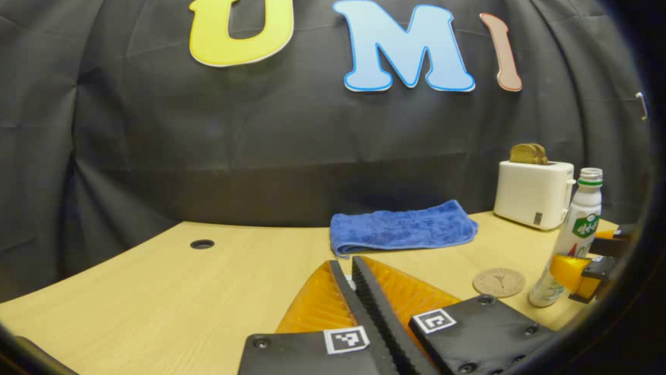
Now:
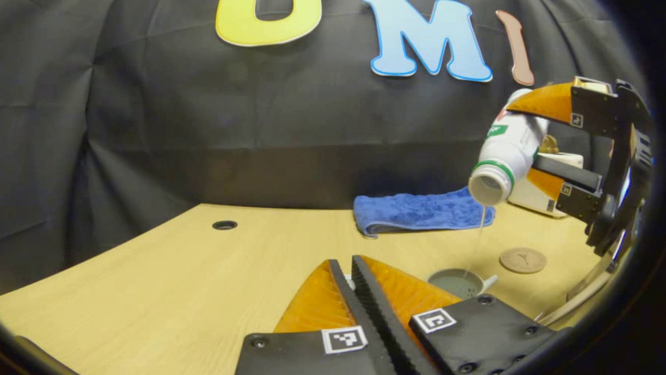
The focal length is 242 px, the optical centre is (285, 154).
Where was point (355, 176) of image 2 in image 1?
[332, 195]
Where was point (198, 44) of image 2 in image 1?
[174, 65]
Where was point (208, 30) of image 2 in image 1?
[182, 49]
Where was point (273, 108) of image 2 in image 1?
[246, 129]
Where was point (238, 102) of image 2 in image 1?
[213, 123]
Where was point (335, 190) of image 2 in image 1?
[313, 208]
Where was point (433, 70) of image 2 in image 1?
[410, 83]
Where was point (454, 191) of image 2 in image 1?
[436, 206]
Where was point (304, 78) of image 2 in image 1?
[276, 97]
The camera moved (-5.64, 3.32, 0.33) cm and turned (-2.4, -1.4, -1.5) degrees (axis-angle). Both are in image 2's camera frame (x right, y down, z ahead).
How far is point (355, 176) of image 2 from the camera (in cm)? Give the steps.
In image 1: (332, 195)
Lens distortion: too large to triangulate
Depth ≈ 67.9 cm
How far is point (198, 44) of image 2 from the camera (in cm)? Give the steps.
In image 1: (174, 65)
Lens distortion: too large to triangulate
Depth ≈ 65.4 cm
